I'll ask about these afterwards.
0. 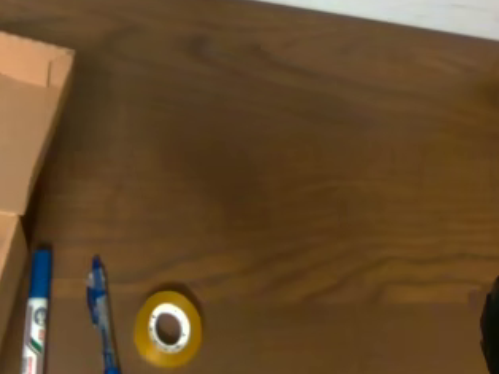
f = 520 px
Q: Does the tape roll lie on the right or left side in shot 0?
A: Left.
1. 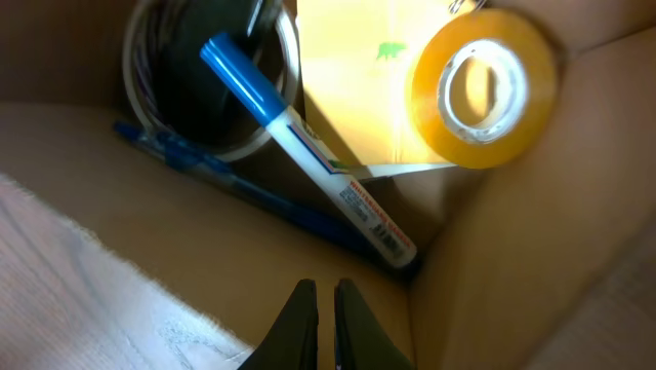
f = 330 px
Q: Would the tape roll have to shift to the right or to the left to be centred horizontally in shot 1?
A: Left.
